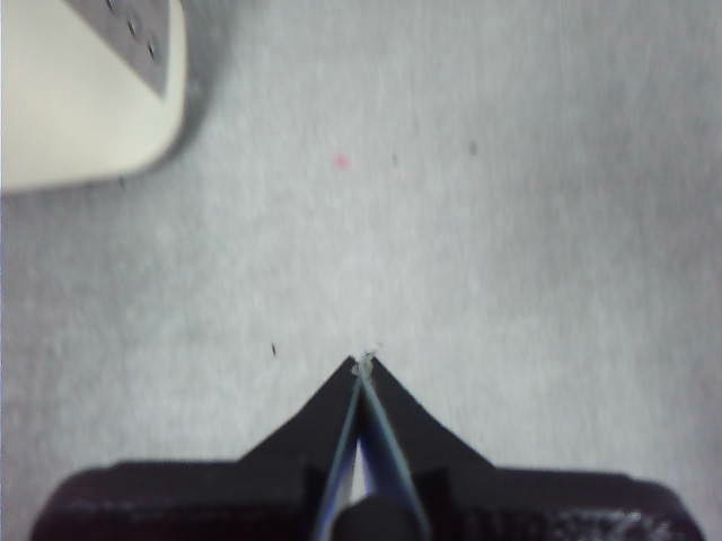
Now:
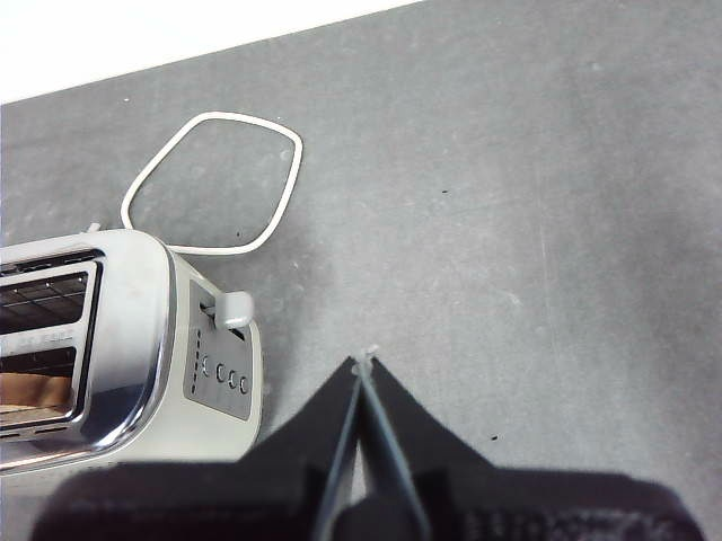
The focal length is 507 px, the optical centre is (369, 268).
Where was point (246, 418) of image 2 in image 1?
[160, 98]
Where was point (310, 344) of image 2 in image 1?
[253, 41]
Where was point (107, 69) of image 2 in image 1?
out of view
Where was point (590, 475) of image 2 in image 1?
on the gripper
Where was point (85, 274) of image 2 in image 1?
out of view
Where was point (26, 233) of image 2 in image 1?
out of view
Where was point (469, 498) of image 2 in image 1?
on the gripper
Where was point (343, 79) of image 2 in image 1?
out of view
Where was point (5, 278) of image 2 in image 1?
out of view
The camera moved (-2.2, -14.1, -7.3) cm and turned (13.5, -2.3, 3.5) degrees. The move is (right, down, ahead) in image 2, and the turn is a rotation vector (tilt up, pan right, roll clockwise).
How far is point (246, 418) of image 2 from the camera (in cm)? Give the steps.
In image 1: (160, 98)
Lens distortion: small
With the camera's turn undone = (160, 98) rotated by (-13.5, 2.3, -3.5) degrees = (186, 236)
Parallax in y = 236 − 418 = -182 px
Pixels from centre = 236 − 268 = -32 px
Depth = (focal length × move down − pixels from centre × move ahead) ÷ parallax = (507 × (-14.1) − (-32) × (-7.3)) ÷ (-182) = (-7148.7 − 233.6) ÷ (-182) = -7382.3 ÷ (-182) = 40.6 cm
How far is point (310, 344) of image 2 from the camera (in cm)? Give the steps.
In image 1: (253, 41)
Lens distortion: small
With the camera's turn undone = (253, 41) rotated by (-13.5, 2.3, -3.5) degrees = (273, 180)
Parallax in y = 180 − 344 = -164 px
Pixels from centre = 180 − 268 = -88 px
Depth = (focal length × move down − pixels from centre × move ahead) ÷ parallax = (507 × (-14.1) − (-88) × (-7.3)) ÷ (-164) = (-7148.7 − 642.4) ÷ (-164) = -7791.1 ÷ (-164) = 47.5 cm
